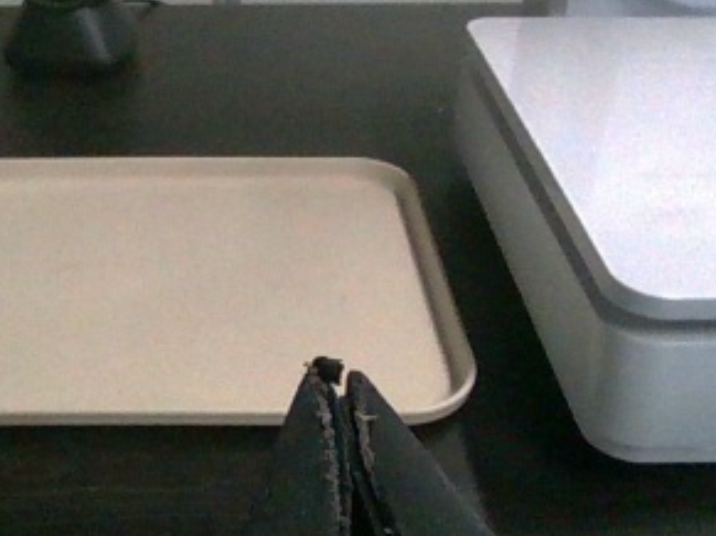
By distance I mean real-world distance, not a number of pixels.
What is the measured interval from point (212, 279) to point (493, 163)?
0.509ft

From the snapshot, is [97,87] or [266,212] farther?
[97,87]

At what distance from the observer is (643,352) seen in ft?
1.198

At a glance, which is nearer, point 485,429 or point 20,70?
point 485,429

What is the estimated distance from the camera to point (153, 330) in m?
0.463

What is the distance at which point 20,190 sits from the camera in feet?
1.850

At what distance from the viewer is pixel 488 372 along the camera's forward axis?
1.475ft

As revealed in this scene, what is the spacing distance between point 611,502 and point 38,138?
414 mm

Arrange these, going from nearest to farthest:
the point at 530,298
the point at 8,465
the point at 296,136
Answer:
the point at 8,465, the point at 530,298, the point at 296,136

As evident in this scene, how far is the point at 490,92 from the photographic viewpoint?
0.529m

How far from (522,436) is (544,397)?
28 mm

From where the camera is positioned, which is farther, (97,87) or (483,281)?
(97,87)

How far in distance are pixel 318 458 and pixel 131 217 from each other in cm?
47.6

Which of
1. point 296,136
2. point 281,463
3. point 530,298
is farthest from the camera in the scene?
point 296,136

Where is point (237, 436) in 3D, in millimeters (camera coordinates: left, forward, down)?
(50, 411, 69)

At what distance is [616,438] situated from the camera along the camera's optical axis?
0.382m

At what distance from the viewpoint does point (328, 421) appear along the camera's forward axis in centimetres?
9.6

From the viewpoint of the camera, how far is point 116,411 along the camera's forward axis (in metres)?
0.402

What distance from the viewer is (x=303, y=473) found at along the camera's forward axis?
0.085 meters

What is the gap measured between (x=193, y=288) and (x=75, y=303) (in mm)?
59

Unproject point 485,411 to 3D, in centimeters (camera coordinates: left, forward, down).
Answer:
(-5.2, 42.8, 6.0)

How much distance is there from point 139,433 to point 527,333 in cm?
18.5

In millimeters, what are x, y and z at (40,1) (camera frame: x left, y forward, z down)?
(228, 683, -193)
